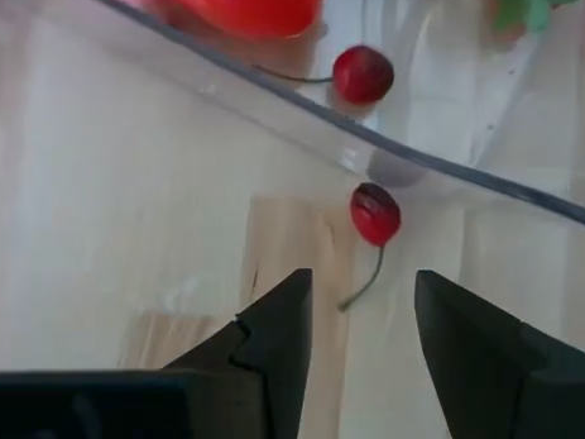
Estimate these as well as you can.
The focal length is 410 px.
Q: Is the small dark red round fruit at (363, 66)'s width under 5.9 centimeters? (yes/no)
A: Yes
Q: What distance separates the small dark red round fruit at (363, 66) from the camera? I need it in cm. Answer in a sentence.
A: From where the picture was taken, the small dark red round fruit at (363, 66) is about 16.2 centimeters away.
